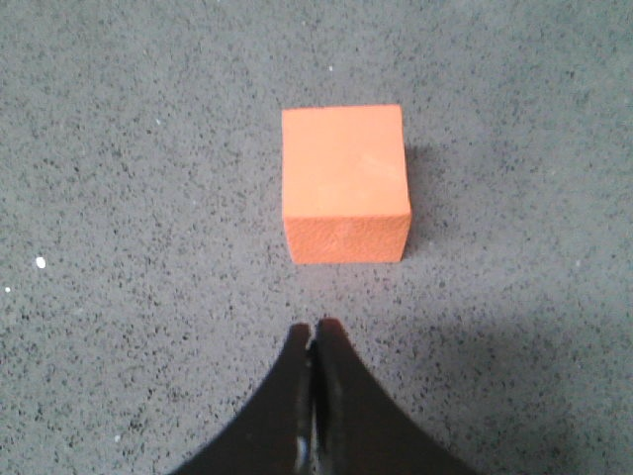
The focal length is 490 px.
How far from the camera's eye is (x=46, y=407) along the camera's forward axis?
242 mm

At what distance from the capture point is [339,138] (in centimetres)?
23.4

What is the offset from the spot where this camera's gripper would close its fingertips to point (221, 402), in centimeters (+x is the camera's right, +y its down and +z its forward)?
(-4.8, 5.4, 12.3)

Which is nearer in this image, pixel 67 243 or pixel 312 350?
pixel 312 350

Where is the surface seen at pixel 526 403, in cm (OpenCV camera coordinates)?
(10.2, 8.4, 23.4)

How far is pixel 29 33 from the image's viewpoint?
0.361 meters

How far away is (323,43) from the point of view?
0.345 meters

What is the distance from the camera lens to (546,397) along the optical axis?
0.235 m

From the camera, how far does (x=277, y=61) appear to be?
1.110 ft

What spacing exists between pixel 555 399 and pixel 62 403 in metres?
0.239

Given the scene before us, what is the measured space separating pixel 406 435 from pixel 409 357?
183 mm

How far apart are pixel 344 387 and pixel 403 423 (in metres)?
0.013

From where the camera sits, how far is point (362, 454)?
0.065m

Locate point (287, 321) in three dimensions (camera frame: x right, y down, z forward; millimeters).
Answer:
(-14, 50, 256)

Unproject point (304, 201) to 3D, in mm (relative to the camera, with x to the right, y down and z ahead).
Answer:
(-4, -11, 219)

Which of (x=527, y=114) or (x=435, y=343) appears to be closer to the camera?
(x=435, y=343)

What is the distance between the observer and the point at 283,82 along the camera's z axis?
12.99 inches

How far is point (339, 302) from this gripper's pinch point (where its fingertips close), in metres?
0.144

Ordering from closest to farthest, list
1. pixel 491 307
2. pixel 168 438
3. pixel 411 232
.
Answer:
pixel 168 438 → pixel 491 307 → pixel 411 232

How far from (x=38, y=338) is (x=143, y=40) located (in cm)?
21.6

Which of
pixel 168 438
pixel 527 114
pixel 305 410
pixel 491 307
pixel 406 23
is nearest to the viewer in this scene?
pixel 305 410

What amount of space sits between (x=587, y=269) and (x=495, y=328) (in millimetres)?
61

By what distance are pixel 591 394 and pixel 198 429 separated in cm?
18.9

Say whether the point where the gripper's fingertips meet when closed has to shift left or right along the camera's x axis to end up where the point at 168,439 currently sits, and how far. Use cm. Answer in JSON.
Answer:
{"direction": "left", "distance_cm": 7.2}

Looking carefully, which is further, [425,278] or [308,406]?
[425,278]

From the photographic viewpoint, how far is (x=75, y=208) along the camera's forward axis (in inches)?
11.50

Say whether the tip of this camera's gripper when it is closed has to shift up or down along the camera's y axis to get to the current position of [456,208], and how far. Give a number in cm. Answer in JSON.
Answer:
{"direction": "up", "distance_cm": 4.2}
